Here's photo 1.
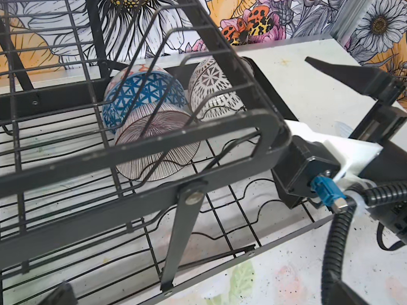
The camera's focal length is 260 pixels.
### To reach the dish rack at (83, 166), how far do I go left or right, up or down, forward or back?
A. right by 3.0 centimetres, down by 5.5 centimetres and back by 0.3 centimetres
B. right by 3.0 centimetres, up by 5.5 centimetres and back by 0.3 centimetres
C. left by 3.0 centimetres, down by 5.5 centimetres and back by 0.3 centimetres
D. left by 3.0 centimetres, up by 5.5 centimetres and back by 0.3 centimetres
D

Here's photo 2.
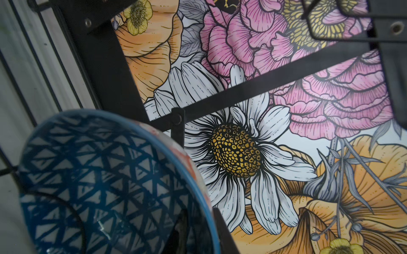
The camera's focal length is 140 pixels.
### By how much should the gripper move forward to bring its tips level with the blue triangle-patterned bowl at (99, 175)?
2.5 centimetres.

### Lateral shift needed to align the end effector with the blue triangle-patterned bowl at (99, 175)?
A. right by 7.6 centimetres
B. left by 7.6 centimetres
B

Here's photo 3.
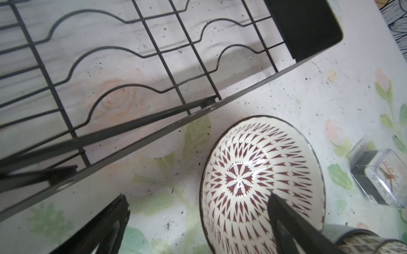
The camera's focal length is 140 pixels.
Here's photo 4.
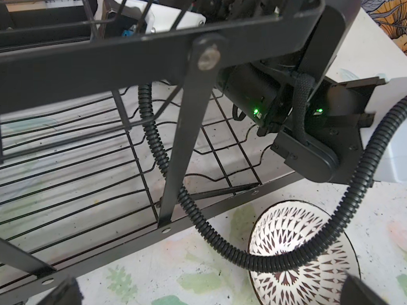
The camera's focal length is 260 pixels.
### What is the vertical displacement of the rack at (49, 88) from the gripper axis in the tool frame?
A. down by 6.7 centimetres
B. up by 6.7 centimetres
B

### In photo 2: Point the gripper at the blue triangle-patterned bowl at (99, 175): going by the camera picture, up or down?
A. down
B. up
B

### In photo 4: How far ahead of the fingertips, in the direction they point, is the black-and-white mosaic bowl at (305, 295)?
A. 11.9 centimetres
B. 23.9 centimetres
A

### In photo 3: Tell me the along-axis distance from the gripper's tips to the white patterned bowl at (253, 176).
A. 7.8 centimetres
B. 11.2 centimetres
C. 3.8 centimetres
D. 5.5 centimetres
D

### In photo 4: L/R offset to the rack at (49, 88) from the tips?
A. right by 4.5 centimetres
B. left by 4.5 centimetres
B

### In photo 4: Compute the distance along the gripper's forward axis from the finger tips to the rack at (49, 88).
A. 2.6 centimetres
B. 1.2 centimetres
B

